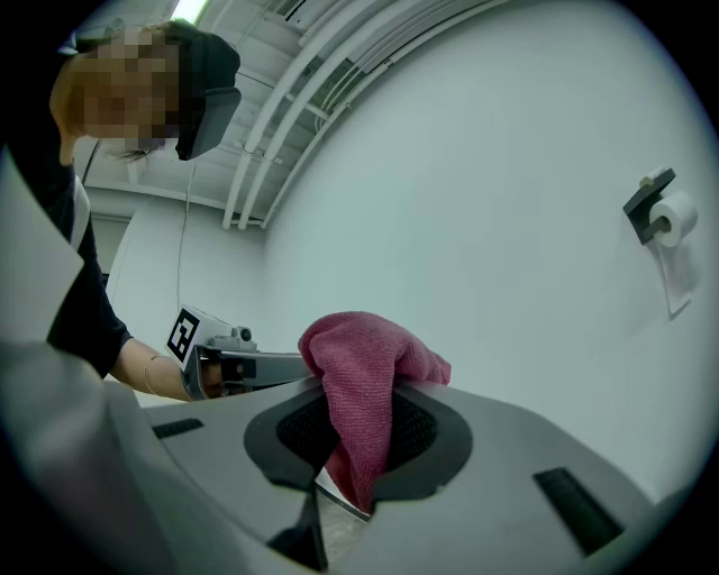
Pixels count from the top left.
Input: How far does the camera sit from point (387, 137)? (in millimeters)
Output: 629 mm
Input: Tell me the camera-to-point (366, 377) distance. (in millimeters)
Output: 77 mm
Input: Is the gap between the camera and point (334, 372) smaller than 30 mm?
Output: no
